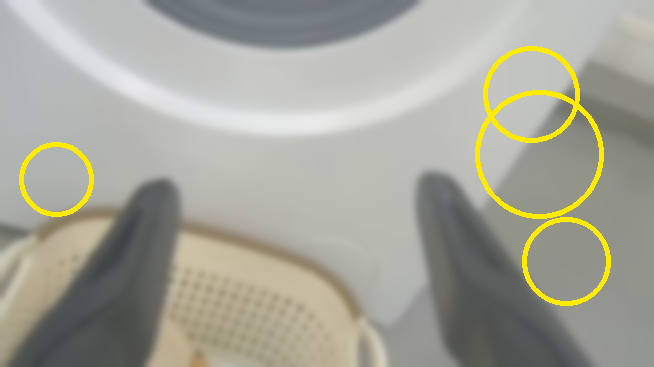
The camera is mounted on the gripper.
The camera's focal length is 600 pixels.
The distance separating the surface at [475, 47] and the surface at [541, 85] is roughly 62 mm.
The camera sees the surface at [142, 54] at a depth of 477 mm.
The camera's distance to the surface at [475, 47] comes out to 466 mm.
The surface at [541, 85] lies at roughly 478 mm from the camera.
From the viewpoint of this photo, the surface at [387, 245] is 598 mm away.
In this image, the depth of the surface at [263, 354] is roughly 593 mm.
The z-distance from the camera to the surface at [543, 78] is 473 mm.
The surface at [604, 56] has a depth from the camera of 1492 mm.
